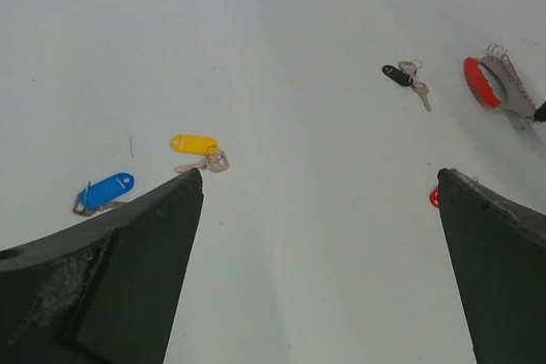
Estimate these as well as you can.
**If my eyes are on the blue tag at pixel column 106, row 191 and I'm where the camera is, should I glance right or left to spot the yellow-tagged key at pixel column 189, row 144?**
right

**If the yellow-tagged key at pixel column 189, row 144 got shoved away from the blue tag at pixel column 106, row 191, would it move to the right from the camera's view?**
yes

